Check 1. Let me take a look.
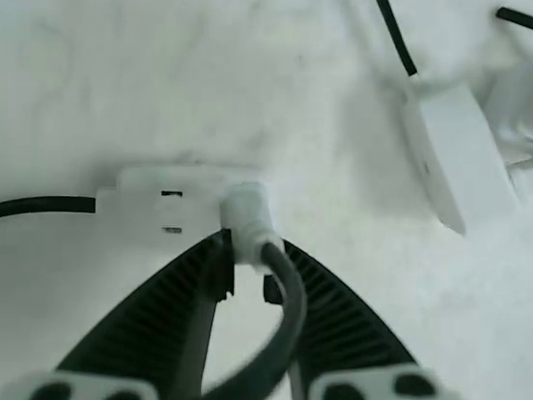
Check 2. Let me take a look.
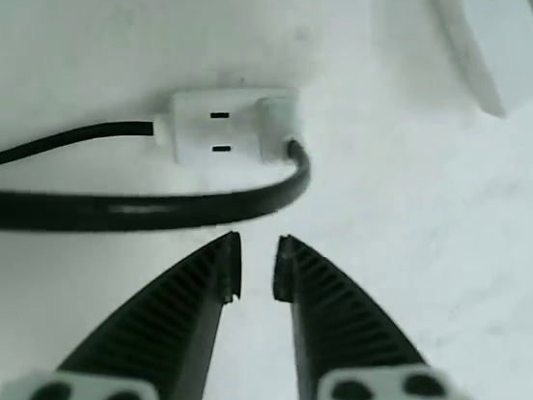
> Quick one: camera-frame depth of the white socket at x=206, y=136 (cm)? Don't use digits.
Seventeen centimetres.
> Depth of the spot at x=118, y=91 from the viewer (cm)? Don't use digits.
Seventeen centimetres.
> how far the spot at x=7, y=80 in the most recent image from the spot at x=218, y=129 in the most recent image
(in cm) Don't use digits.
Eight centimetres.
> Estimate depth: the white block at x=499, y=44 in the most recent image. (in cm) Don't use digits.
Fifteen centimetres.
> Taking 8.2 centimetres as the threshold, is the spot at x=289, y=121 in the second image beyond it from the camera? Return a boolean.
True
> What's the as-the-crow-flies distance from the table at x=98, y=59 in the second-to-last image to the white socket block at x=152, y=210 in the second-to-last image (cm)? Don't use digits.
Six centimetres.
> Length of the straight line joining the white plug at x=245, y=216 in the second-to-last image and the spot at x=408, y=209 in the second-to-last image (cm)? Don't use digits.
Seven centimetres.
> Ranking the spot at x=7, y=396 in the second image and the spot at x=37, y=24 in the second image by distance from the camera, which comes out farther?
The spot at x=37, y=24 in the second image.
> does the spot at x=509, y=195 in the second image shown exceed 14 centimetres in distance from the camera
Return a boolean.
True
